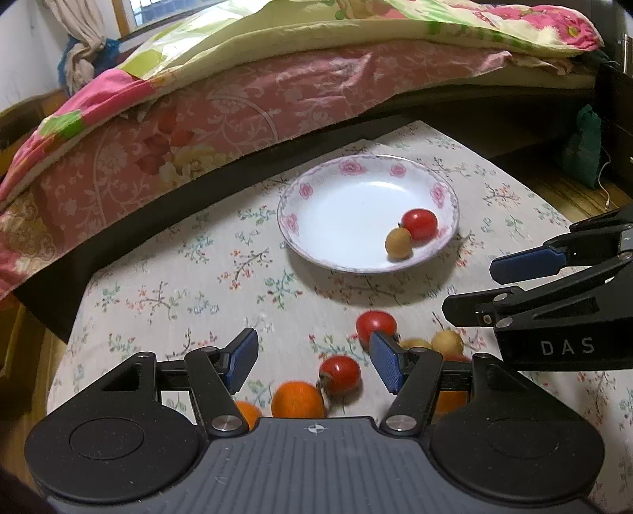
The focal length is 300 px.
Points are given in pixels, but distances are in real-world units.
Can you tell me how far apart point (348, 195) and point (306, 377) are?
8.24 inches

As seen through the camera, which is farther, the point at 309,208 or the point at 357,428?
the point at 309,208

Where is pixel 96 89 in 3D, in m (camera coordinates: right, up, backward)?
(-0.272, 0.220, -0.240)

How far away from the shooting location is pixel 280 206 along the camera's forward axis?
295 millimetres

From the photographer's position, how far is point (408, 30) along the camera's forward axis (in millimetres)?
328

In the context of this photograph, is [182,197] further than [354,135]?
No

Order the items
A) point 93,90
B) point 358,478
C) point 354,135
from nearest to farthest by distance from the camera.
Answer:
point 358,478 → point 93,90 → point 354,135

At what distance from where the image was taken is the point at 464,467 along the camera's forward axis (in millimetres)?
42

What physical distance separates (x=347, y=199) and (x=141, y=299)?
259 mm

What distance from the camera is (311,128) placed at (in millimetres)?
354

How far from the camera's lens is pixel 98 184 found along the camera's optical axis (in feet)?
0.933

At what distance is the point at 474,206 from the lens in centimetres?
30.2

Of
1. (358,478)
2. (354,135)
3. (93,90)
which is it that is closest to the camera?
(358,478)

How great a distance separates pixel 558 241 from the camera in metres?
0.129

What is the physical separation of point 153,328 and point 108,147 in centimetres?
22.4

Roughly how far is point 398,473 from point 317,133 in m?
0.388

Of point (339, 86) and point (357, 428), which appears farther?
point (339, 86)

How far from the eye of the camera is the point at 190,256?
12.57 inches

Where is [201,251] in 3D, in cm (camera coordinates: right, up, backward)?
(-13.0, 1.8, -32.2)

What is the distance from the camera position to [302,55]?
0.322m

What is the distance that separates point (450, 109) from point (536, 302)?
1.569 feet

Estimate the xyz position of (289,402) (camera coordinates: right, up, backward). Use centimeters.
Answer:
(-1.6, -8.7, -17.5)
